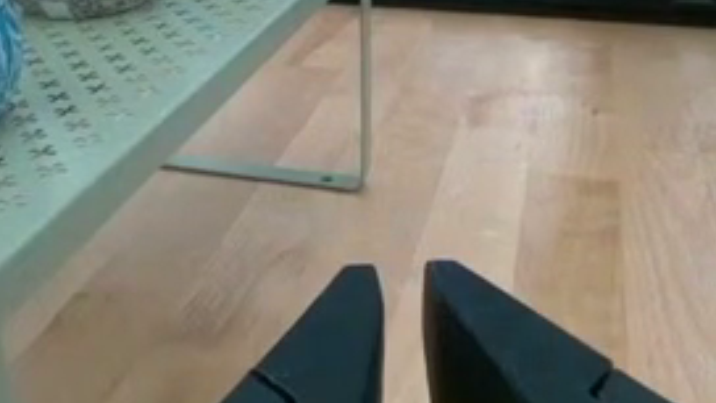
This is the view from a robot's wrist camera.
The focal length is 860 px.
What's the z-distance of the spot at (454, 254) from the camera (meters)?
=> 0.409
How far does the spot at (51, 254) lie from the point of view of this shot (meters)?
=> 0.176
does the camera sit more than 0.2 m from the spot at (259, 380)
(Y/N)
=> N
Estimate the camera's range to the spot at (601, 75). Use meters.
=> 0.606
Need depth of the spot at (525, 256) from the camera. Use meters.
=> 0.407
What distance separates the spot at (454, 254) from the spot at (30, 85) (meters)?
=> 0.228
